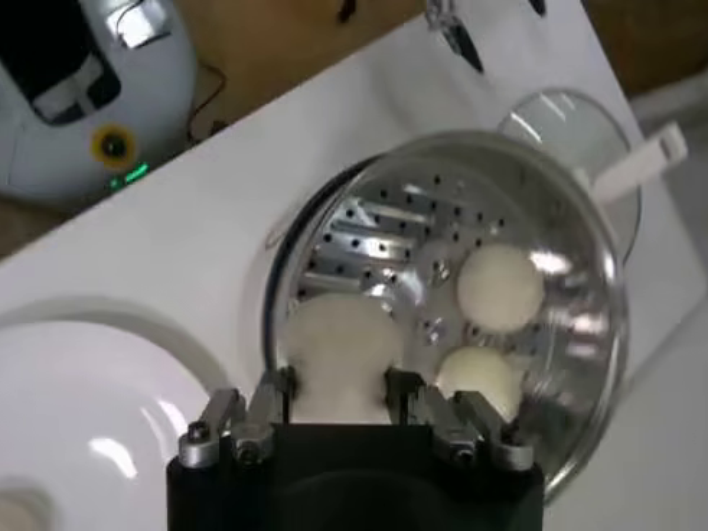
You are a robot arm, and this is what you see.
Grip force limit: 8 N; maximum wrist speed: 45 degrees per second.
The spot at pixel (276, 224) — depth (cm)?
Its depth is about 52.5 centimeters.
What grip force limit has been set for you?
The grip force limit is 8 N.
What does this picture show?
Your gripper is above a shiny metal steamer-like pot holding pale round items on a white table, with a white plate to the left and a grey device with a green light at the upper left.
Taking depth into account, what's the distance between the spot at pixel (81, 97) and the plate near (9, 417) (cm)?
68.6 centimeters or so.
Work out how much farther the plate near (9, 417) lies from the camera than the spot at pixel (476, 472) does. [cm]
25.5 centimeters more distance.
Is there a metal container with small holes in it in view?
Yes, a shiny metal container with small holes is in view.
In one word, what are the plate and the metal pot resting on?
Table
